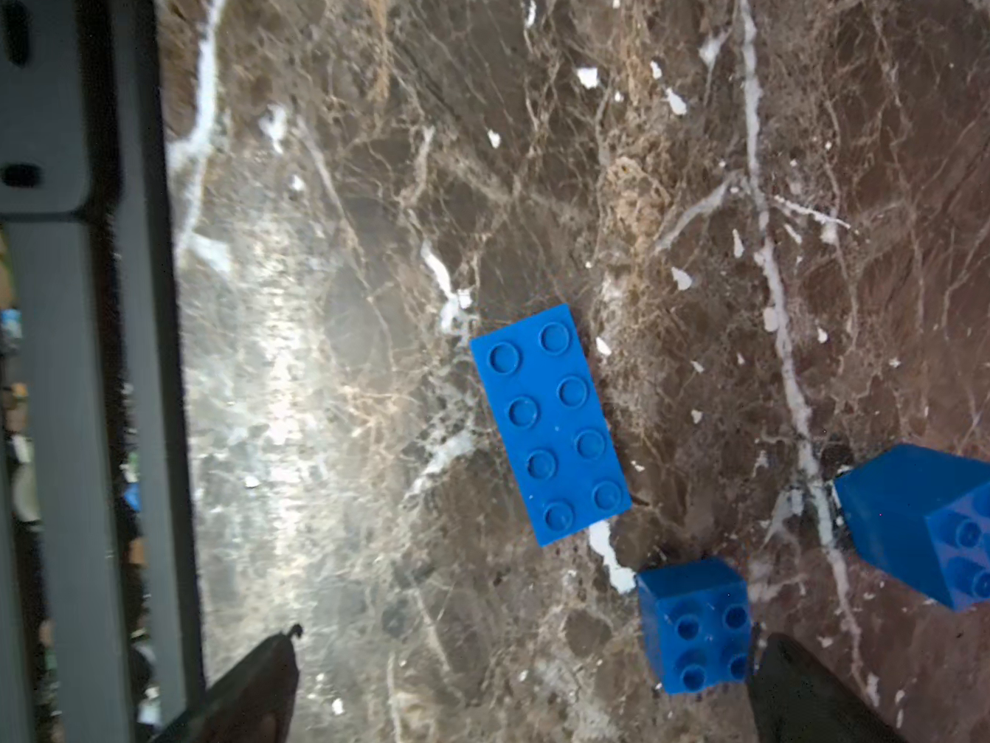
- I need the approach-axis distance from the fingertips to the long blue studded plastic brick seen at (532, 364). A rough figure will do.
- Approximately 7 cm.
